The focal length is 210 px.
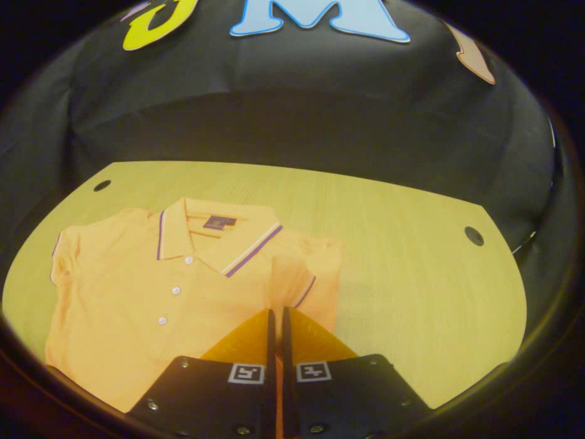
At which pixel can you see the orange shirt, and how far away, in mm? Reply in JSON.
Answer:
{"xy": [156, 305], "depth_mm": 152}

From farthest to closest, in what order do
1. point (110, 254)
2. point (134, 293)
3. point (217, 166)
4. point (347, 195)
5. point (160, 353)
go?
point (217, 166) → point (347, 195) → point (110, 254) → point (134, 293) → point (160, 353)

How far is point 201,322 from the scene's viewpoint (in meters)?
0.149

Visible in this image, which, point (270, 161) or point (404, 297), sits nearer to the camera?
point (404, 297)

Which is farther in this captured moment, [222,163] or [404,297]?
[222,163]

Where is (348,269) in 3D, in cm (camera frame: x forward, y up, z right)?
(21.6, -6.4, 6.4)

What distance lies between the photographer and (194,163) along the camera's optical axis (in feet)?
1.332

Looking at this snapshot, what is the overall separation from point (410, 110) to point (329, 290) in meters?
0.389

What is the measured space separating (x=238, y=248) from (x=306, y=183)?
0.667 feet

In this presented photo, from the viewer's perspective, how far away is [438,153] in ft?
1.083

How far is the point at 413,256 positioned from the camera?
0.233 m

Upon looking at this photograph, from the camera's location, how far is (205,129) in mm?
365

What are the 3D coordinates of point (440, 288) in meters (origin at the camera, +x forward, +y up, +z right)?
(0.191, -0.097, 0.192)

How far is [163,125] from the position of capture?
35.4cm

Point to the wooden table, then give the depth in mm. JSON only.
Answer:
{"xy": [414, 287], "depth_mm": 195}

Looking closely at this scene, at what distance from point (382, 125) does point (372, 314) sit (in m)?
0.361

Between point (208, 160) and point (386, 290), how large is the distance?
0.444 meters

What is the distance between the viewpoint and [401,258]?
0.231m

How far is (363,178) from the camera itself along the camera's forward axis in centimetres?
40.6
